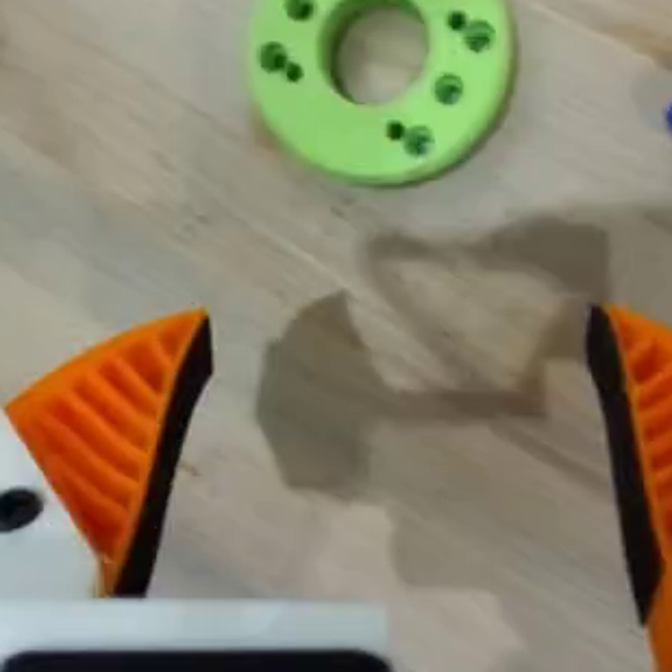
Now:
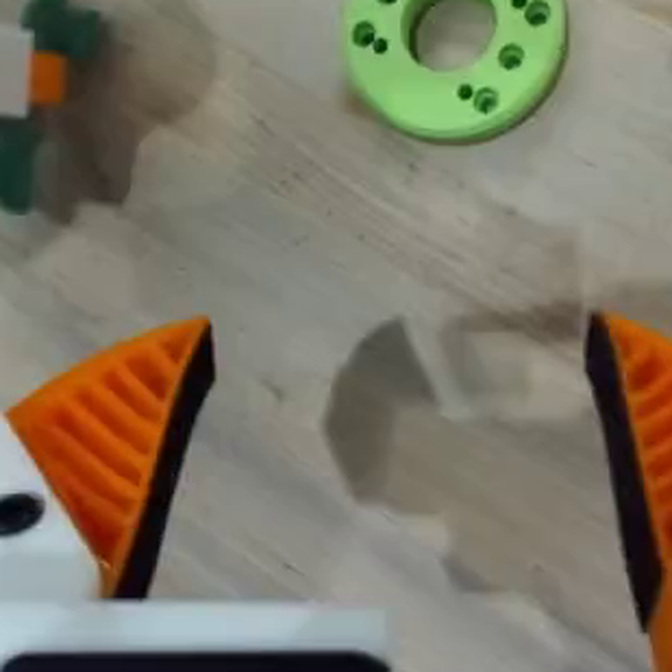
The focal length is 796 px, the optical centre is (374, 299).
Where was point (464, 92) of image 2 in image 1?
[394, 131]
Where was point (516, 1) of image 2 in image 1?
[453, 21]
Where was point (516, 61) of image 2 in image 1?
[455, 92]
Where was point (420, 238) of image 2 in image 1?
[346, 295]
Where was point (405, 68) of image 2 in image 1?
[324, 101]
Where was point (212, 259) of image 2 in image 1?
[103, 317]
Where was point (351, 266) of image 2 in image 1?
[266, 327]
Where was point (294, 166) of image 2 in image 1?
[197, 208]
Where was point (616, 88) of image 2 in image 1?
[573, 122]
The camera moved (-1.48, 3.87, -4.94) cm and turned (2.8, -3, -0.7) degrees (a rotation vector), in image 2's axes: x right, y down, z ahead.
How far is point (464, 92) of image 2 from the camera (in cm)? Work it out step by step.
In image 1: (394, 131)
Lens distortion: small
With the camera's turn undone = (394, 131) rotated by (-2.8, 3, 0.7) degrees = (437, 171)
Shift in y = 171 - 92 = 79 px
Pixels from centre = 171 - 299 = -128 px
Depth = (focal length * move down - pixels from centre * move ahead) / shift = (796 * 3.87 - (-128) * (-4.94)) / 79 = (3080.52 - 632.32) / 79 = 2448.2 / 79 = 31.0 cm
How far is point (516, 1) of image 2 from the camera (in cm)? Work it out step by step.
In image 1: (453, 21)
Lens distortion: small
With the camera's turn undone = (453, 21) rotated by (-2.8, 3, 0.7) degrees = (497, 63)
Shift in y = 63 - 1 = 62 px
Pixels from centre = 63 - 299 = -236 px
Depth = (focal length * move down - pixels from centre * move ahead) / shift = (796 * 3.87 - (-236) * (-4.94)) / 62 = (3080.52 - 1165.84) / 62 = 1914.68 / 62 = 30.9 cm
